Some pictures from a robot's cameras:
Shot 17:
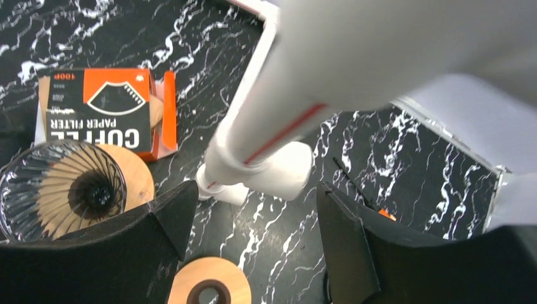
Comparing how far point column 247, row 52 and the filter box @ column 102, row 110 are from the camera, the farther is point column 247, row 52.
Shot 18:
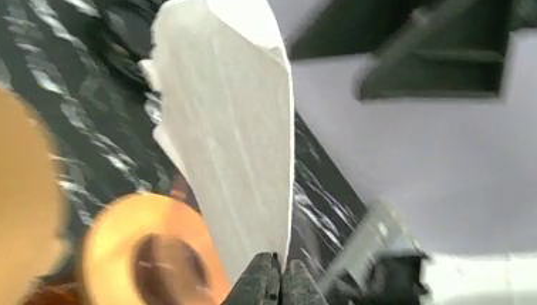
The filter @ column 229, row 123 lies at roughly 138mm from the camera.
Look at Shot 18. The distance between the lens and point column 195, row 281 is 416mm.
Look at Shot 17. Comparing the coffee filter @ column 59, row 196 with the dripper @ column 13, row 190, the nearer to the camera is the dripper.
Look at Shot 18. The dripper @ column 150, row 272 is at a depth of 394mm.
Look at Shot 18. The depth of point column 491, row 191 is 848mm.
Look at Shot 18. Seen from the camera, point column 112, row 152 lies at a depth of 611mm.
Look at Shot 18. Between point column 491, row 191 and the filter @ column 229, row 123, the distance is 782mm.
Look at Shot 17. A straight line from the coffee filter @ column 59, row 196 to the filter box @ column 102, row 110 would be 142mm long.
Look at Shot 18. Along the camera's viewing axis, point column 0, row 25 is 591mm out.
